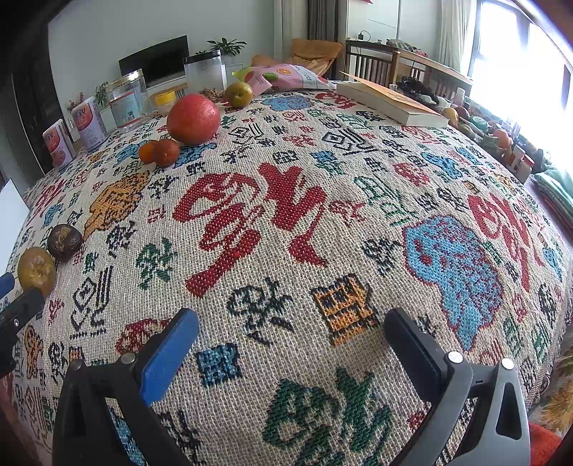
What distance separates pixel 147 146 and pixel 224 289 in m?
0.22

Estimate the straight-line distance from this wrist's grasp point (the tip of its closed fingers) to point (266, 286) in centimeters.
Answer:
2.1

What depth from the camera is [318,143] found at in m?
0.22

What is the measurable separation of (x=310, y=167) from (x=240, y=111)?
21.1 centimetres

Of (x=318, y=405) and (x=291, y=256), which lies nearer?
(x=318, y=405)

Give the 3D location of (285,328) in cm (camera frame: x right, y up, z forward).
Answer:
(-0.2, -4.2, 10.8)

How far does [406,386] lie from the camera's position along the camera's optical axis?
84 mm

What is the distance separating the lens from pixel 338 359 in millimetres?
97

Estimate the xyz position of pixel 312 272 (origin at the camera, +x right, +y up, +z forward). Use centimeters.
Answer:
(1.3, -1.5, 12.8)

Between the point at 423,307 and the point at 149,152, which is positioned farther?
the point at 149,152

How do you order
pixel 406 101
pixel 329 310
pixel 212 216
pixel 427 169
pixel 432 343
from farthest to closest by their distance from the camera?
pixel 406 101 > pixel 427 169 > pixel 212 216 > pixel 329 310 > pixel 432 343

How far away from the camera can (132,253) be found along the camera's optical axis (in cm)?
13.6

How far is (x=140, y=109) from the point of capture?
30.8cm

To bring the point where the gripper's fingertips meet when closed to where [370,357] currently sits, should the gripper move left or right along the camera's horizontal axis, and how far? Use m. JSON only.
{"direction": "right", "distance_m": 0.040}

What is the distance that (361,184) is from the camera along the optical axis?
0.588 feet

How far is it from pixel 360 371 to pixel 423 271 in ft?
0.25

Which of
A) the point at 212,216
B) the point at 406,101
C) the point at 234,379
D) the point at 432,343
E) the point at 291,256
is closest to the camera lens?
the point at 432,343

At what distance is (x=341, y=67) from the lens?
5.510 feet

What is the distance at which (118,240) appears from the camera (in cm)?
14.5

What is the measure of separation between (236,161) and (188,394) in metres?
0.20

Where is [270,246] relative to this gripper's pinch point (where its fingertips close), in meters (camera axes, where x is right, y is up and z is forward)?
(-0.013, 0.037, 0.010)

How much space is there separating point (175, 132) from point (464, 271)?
31.0 centimetres

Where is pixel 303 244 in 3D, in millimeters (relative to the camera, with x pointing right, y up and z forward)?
(9, 1, 139)

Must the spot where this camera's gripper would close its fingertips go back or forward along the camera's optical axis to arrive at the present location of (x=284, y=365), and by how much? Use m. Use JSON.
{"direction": "back", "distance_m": 0.033}

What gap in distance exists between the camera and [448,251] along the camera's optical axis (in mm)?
133

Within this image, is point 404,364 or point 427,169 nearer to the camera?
point 404,364

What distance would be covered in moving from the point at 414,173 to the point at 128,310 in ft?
0.90
